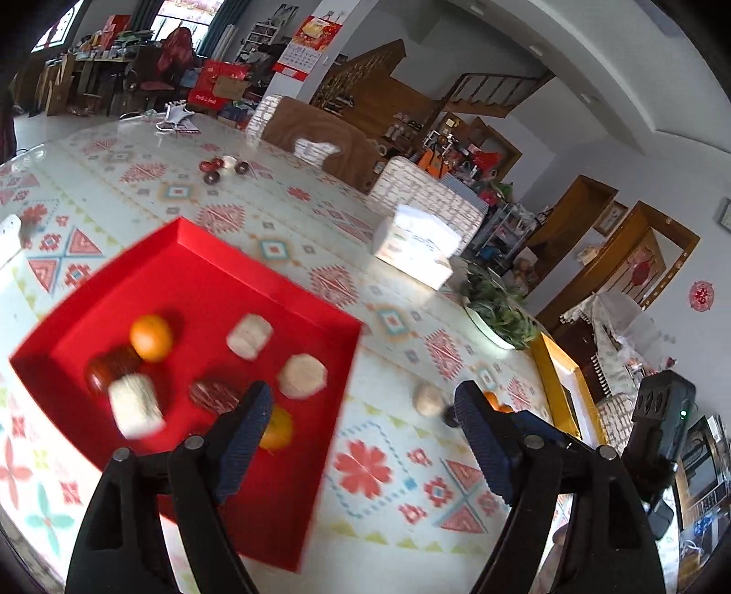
How far do you reckon the white table seen at (393, 461) is from the plain red tray seen at (192, 256)? Reply in plain English.

~28.8 centimeters

How far do you reckon the spot at (520, 279) is from the spot at (365, 353)? Reply in plain English.

~358.5 centimeters

How far do you reckon the spot at (287, 482) is from the spot at (321, 146)? Reply in plain English.

~91.5 centimeters

How far do you reckon the spot at (587, 167) is from the spot at (509, 304)? Reply in plain English.

~408.6 centimeters

Camera-to-white table seen at (393, 461) range? Reply in plain English.

It's 22.6 centimeters away.

is the camera less than 20 centimeters away from the plain red tray seen at (192, 256)

no

So how far away from us is the spot at (287, 482) in this picture? Reply in plain English.

16.7 centimeters.

